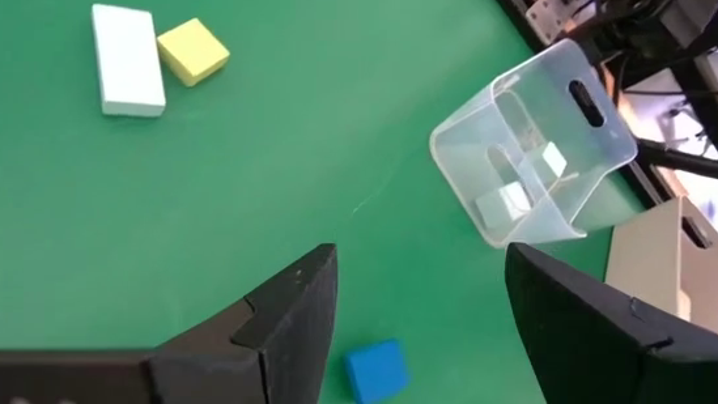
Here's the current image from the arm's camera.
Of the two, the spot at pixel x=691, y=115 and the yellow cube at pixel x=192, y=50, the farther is the spot at pixel x=691, y=115.
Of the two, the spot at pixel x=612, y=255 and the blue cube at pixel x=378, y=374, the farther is the spot at pixel x=612, y=255.
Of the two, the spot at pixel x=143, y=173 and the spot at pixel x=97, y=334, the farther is the spot at pixel x=143, y=173.
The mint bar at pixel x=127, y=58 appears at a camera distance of 23.1 cm.
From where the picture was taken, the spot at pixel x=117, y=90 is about 22.4 cm away.
